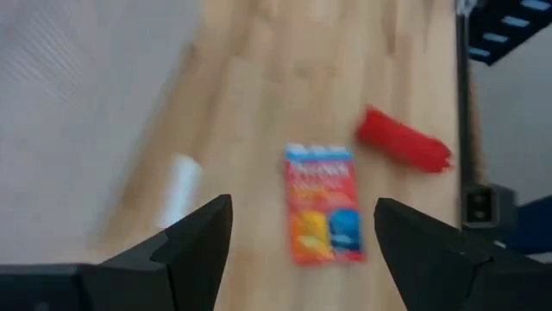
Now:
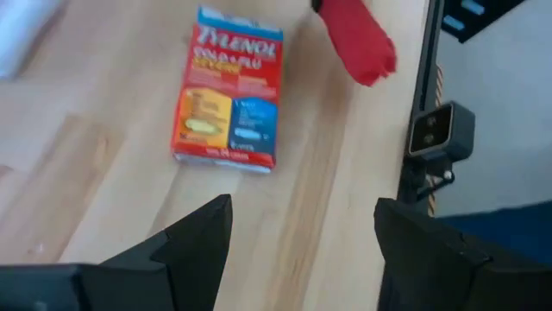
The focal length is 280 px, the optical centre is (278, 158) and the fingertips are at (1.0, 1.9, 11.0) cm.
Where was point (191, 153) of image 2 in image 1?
[308, 262]
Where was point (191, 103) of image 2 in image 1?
[298, 223]
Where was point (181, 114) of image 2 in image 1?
[293, 234]
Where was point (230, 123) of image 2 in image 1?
[328, 233]
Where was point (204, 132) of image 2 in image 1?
[313, 245]
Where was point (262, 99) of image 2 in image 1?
[346, 209]
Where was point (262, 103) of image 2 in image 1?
[346, 212]
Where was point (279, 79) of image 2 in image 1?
[354, 190]
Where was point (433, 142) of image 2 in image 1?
[483, 219]
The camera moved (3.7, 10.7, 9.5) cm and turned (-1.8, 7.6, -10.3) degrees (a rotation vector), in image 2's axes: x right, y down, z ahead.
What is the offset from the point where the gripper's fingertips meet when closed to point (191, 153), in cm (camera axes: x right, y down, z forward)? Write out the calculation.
Same point in image 1: (308, 262)
Lens distortion: small
Without the rotation = (308, 262) rotated by (1.8, -7.6, 10.3) degrees = (253, 252)
Shift in y = 252 - 153 = 99 px
Pixels from centre = 252 - 158 = 94 px
Depth = (focal length * move down - pixels from centre * move ahead) / shift = (280 * 10.7 - 94 * 9.5) / 99 = (2996 - 893) / 99 = 2103 / 99 = 21.2 cm
Right of the camera = (x - centre x) * depth / focal length = (191 - 278) * 21.2 / 280 = -6.6 cm
Down from the camera = (y - centre y) * depth / focal length = (153 - 158) * 21.2 / 280 = -0.4 cm
Offset = (right, down, depth) - fingertips = (-6.6, -0.4, 21.2) - (1.0, 1.9, 11.0) = (-7.6, -2.3, 10.2) cm
Between the fingers? no
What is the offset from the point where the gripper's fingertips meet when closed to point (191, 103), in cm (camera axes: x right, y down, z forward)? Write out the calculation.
Same point in image 1: (298, 223)
Lens distortion: small
Without the rotation = (298, 223) rotated by (1.8, -7.6, 10.3) degrees = (250, 213)
Shift in y = 213 - 103 = 110 px
Pixels from centre = 213 - 158 = 55 px
Depth = (focal length * move down - pixels from centre * move ahead) / shift = (280 * 10.7 - 55 * 9.5) / 110 = (2996 - 522.5) / 110 = 2473.5 / 110 = 22.5 cm
Right of the camera = (x - centre x) * depth / focal length = (191 - 278) * 22.5 / 280 = -7.0 cm
Down from the camera = (y - centre y) * depth / focal length = (103 - 158) * 22.5 / 280 = -4.4 cm
Offset = (right, down, depth) - fingertips = (-7.0, -4.4, 22.5) - (1.0, 1.9, 11.0) = (-8.0, -6.3, 11.5) cm
Between the fingers? no
